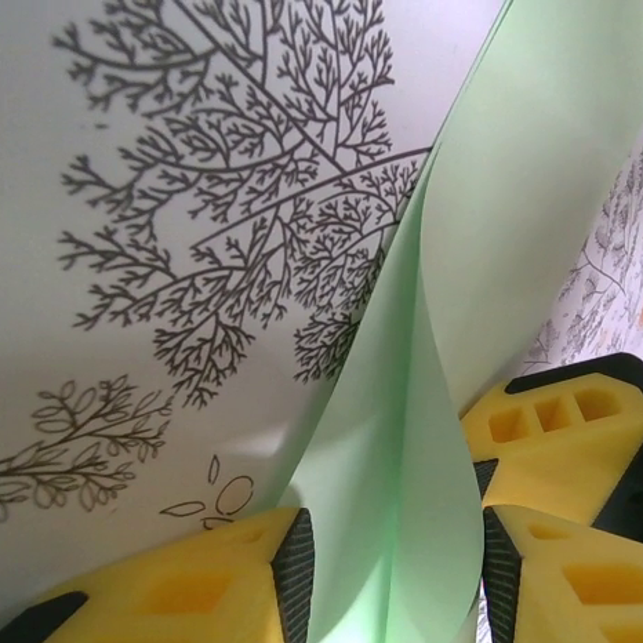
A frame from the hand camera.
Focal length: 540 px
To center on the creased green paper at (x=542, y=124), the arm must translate right.
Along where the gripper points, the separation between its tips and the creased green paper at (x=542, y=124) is seven centimetres.
